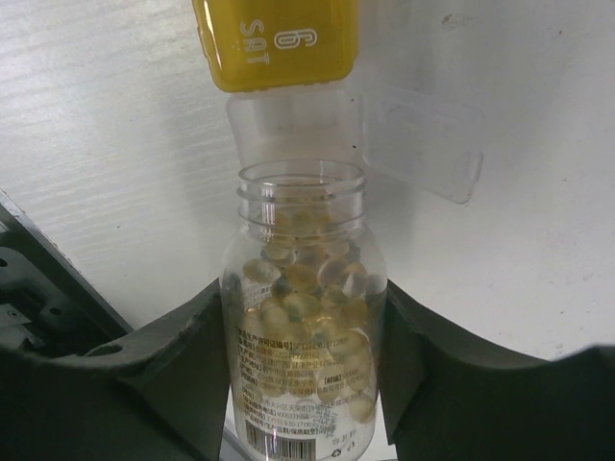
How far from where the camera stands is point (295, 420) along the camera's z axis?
0.105 meters

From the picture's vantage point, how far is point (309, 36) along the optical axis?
0.321ft

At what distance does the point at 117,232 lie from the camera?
6.82 inches

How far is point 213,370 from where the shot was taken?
103mm

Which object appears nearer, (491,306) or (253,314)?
(253,314)

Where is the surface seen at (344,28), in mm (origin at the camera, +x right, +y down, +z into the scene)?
(9, -54, 98)

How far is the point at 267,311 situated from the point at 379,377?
0.049m

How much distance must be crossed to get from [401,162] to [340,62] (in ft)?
0.192

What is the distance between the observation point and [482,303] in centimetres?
21.2

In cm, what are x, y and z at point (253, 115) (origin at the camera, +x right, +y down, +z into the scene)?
(-2.0, -4.3, 13.7)

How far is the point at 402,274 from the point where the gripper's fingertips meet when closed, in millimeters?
68

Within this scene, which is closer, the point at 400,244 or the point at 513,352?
the point at 513,352

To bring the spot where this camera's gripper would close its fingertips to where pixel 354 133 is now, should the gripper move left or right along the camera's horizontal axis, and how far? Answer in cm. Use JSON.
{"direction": "right", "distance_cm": 1.9}

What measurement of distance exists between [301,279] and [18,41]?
119 mm

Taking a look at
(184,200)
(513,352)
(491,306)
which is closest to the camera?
(513,352)

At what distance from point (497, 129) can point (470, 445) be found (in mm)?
118

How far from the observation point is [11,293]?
0.677ft

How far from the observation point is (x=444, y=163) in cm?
15.2

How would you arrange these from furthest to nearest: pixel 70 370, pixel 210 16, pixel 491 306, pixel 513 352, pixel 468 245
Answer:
pixel 491 306 → pixel 468 245 → pixel 210 16 → pixel 513 352 → pixel 70 370

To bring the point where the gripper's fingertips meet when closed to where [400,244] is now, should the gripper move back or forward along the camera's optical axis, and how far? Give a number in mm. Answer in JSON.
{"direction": "forward", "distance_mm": 32}

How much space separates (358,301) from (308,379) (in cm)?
2.5

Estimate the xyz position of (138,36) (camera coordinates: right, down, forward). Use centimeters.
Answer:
(-5.5, -6.3, 11.9)

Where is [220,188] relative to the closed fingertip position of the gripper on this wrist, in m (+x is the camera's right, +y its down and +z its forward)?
(-0.036, -0.036, 0.009)

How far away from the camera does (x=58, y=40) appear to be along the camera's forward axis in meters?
0.119

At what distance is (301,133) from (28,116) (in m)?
0.100

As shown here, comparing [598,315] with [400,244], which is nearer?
[400,244]

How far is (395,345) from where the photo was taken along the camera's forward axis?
0.103 m
